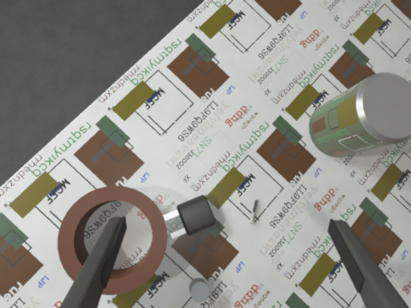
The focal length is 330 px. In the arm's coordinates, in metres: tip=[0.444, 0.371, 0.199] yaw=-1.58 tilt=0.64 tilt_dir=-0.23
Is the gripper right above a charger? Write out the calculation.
Charger: pixel (193, 217)
Going straight down, the gripper lands at: (187, 212)
Offset right in the picture ~ 0.008 m
Offset up in the picture ~ -0.004 m
Picture right, in the arm's axes = (cos(yaw), sin(yaw)) = (cos(-1.58), sin(-1.58)) = (-0.009, -1.000)
Picture up, in the arm's axes = (-sin(yaw), cos(yaw)) = (1.000, -0.009)
Move = offset right * picture right + offset up * picture up = 0.008 * (-0.009, -1.000) + (-0.004) * (1.000, -0.009) = (-0.004, -0.008) m
New position = tip + move = (0.444, 0.371) + (-0.004, -0.008) = (0.440, 0.363) m
Length of the move = sqrt((-0.004)**2 + (-0.008)**2) = 0.009 m
Lined up (within 0.02 m)? 0.009 < 0.02, so yes
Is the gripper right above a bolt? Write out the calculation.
Bolt: pixel (253, 213)
Going straight down, the gripper lands at: (187, 212)
Offset right in the picture ~ 0.082 m
Offset up in the picture ~ 0.001 m
Picture right, in the arm's axes = (cos(yaw), sin(yaw)) = (cos(-1.58), sin(-1.58)) = (-0.009, -1.000)
Picture up, in the arm's axes = (-sin(yaw), cos(yaw)) = (1.000, -0.009)
Move = offset right * picture right + offset up * picture up = 0.082 * (-0.009, -1.000) + 0.001 * (1.000, -0.009) = (0.000, -0.082) m
New position = tip + move = (0.444, 0.371) + (0.000, -0.082) = (0.444, 0.289) m
Length of the move = sqrt(0.000**2 + (-0.082)**2) = 0.082 m
Lined up (within 0.02 m)? 0.082 >= 0.02, so no
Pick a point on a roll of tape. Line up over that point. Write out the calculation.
Roll of tape: pixel (78, 249)
Going straight down, the gripper lands at: (187, 212)
Offset right in the picture ~ -0.111 m
Offset up in the picture ~ -0.038 m
Picture right, in the arm's axes = (cos(yaw), sin(yaw)) = (cos(-1.58), sin(-1.58)) = (-0.009, -1.000)
Picture up, in the arm's axes = (-sin(yaw), cos(yaw)) = (1.000, -0.009)
Move = offset right * picture right + offset up * picture up = -0.111 * (-0.009, -1.000) + (-0.038) * (1.000, -0.009) = (-0.037, 0.111) m
New position = tip + move = (0.444, 0.371) + (-0.037, 0.111) = (0.407, 0.482) m
Length of the move = sqrt((-0.037)**2 + 0.111**2) = 0.117 m
Lined up to begin with (within 0.02 m)? 0.117 >= 0.02, so no
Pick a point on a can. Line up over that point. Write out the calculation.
Can: pixel (363, 117)
Going straight down, the gripper lands at: (187, 212)
Offset right in the picture ~ 0.163 m
Offset up in the picture ~ 0.097 m
Picture right, in the arm's axes = (cos(yaw), sin(yaw)) = (cos(-1.58), sin(-1.58)) = (-0.009, -1.000)
Picture up, in the arm's axes = (-sin(yaw), cos(yaw)) = (1.000, -0.009)
Move = offset right * picture right + offset up * picture up = 0.163 * (-0.009, -1.000) + 0.097 * (1.000, -0.009) = (0.096, -0.164) m
New position = tip + move = (0.444, 0.371) + (0.096, -0.164) = (0.540, 0.207) m
Length of the move = sqrt(0.096**2 + (-0.164)**2) = 0.190 m
Lined up to begin with (within 0.02 m)? 0.190 >= 0.02, so no
